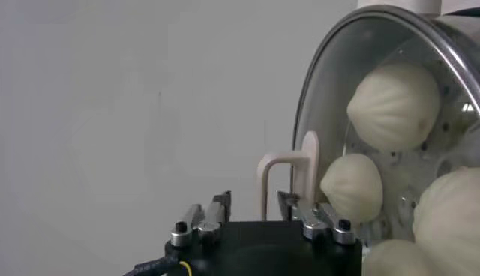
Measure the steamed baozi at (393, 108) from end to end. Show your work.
True size ≈ 7.2 cm
Opposite edges: (373, 147), (415, 67)
Size in the image = √((415 - 373)² + (147 - 67)²) = 90 px
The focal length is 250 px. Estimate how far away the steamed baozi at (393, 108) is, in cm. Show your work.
Depth = focal length × true size / size in the image = 250 × 7.2 / 90 = 20.0 cm
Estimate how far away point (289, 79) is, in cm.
50.9
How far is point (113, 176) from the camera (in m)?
0.525
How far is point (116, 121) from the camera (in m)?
0.515
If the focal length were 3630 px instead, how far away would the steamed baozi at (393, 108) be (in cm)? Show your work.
Depth = focal length × true size / size in the image = 3630 × 7.2 / 90 = 290.4 cm
